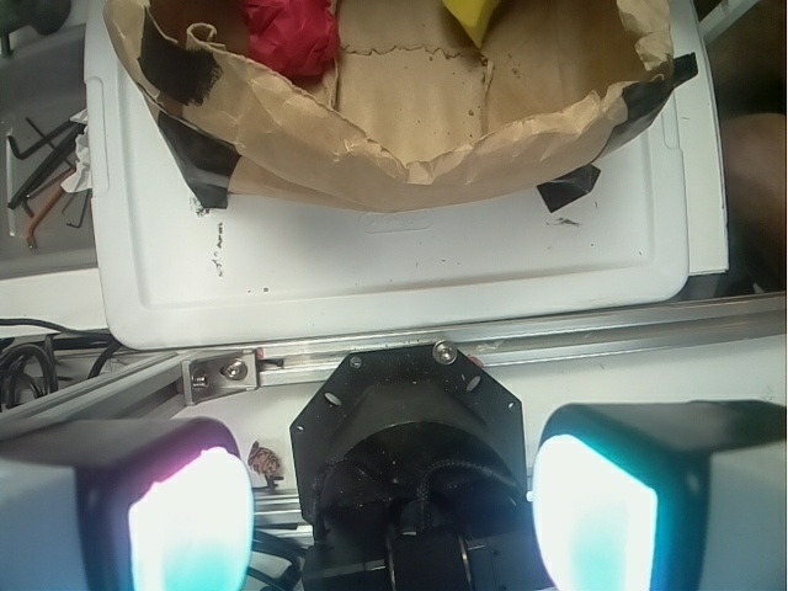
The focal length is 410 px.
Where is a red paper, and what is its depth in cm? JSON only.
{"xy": [293, 33], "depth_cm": 23.5}
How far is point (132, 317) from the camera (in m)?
0.293
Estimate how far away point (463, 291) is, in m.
0.287
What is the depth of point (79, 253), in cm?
30.6
